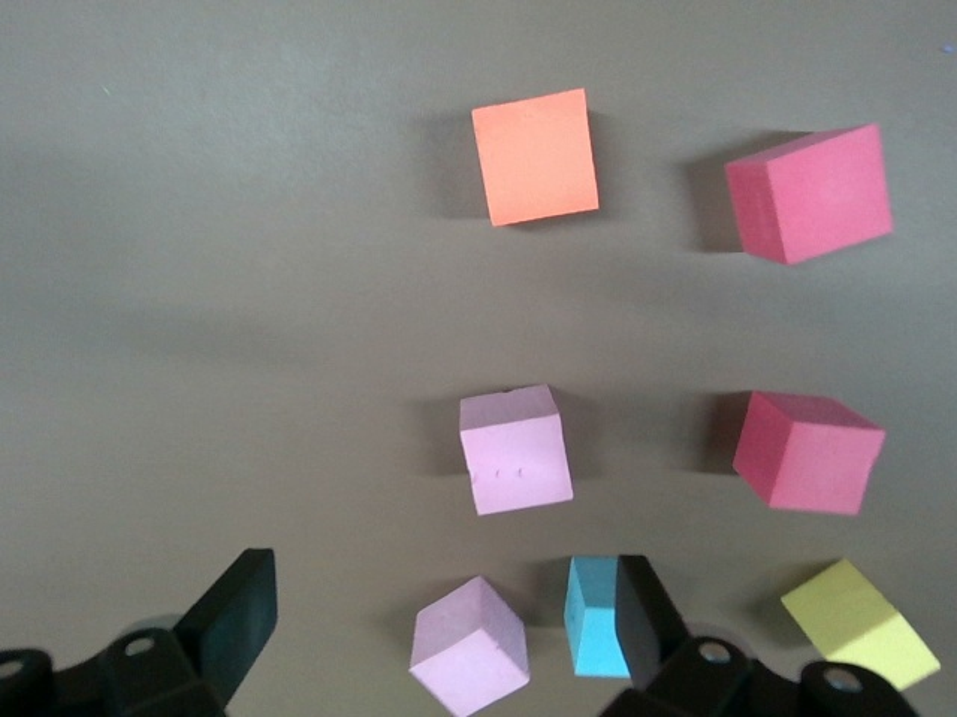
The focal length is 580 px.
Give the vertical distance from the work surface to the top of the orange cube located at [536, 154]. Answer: 6.0 centimetres
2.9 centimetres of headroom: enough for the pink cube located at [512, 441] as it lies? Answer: No
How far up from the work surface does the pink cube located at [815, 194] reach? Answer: 6.1 centimetres
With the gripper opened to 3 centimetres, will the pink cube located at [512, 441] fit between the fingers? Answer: No
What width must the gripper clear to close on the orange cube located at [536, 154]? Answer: 5.9 centimetres
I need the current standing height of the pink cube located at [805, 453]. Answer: 6.2 centimetres
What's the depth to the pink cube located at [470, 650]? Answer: 40.3 centimetres
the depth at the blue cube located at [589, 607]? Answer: 39.8 centimetres
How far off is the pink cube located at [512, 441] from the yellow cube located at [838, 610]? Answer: 28.7 centimetres
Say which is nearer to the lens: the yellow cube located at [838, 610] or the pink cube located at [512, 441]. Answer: The pink cube
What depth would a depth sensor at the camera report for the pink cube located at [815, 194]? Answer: 31.6 centimetres
